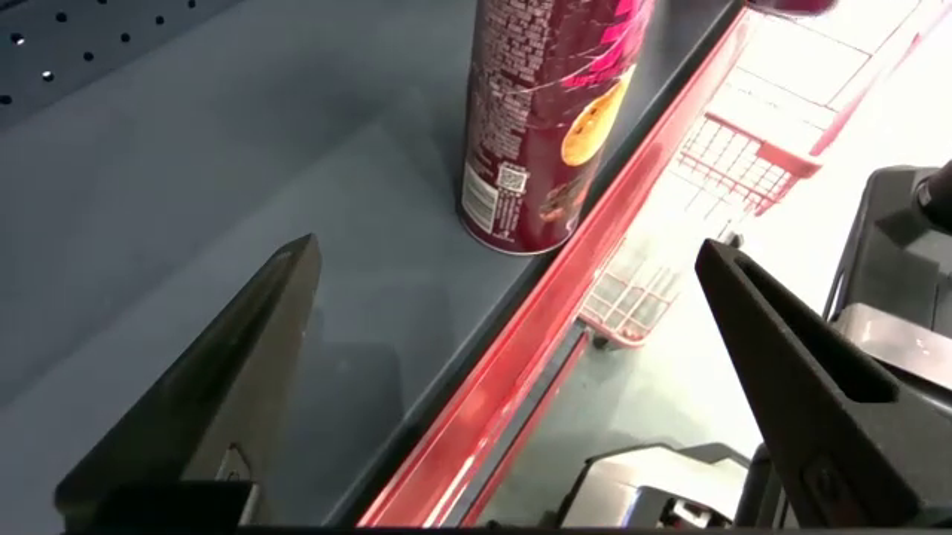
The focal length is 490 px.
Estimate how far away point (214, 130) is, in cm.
28.4
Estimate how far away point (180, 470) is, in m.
0.07
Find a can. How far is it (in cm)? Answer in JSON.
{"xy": [557, 46], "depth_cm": 16.6}
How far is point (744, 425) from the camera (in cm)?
121.1
